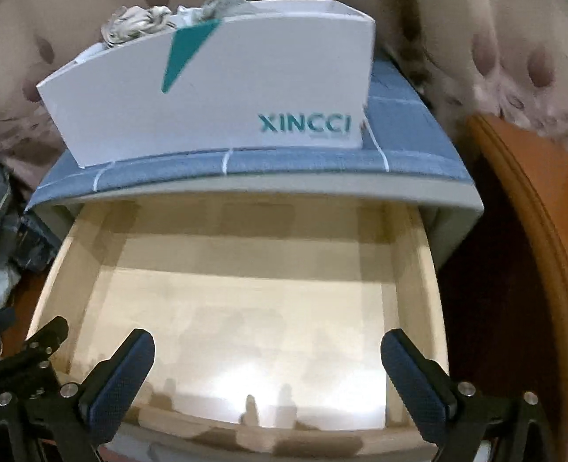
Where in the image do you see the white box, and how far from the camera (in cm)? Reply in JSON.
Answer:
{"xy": [225, 99], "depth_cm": 18.8}

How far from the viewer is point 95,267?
0.310 meters

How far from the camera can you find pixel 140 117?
0.643ft

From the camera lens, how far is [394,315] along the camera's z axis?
0.904 ft

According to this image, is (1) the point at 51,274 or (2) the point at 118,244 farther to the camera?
(2) the point at 118,244

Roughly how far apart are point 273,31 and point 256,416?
318 mm

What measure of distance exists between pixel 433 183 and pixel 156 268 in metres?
0.324

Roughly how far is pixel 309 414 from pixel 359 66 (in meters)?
0.296

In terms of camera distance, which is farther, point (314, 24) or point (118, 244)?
point (118, 244)

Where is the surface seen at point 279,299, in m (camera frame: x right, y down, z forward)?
(-0.005, 0.075, 0.293)

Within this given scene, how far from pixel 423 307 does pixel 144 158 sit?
0.290m

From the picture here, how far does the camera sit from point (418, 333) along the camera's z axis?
214 millimetres

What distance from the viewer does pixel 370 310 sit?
0.921 feet

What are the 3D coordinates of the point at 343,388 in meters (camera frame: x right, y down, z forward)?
(0.061, 0.153, 0.232)

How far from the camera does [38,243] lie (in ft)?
2.054

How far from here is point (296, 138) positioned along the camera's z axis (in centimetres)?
21.5

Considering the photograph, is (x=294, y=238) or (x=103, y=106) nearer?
(x=103, y=106)

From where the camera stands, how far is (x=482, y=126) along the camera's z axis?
0.750 ft
